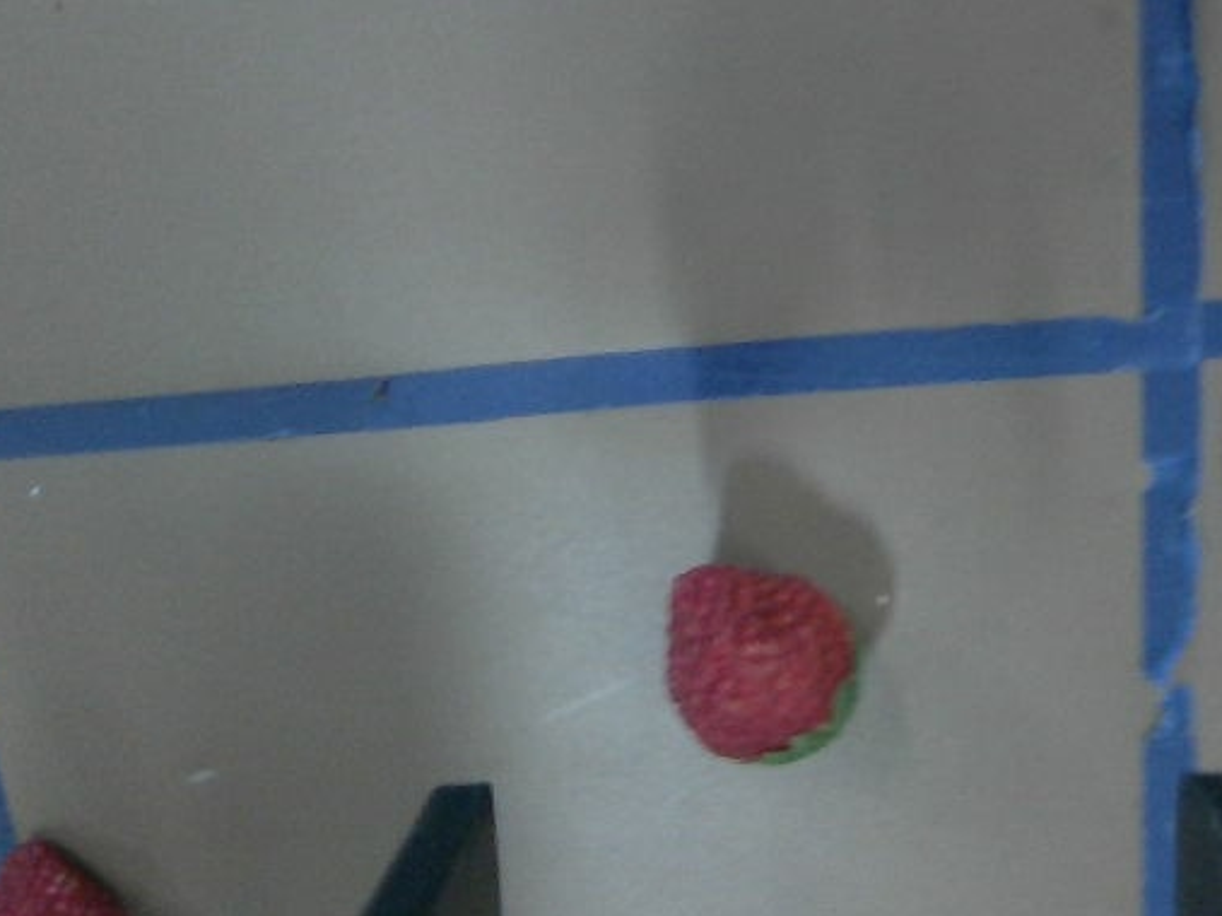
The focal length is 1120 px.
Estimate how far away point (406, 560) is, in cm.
20.8
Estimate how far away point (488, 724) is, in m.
0.214
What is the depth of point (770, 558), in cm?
20.1
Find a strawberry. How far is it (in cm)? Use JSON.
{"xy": [758, 671], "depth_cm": 17.5}
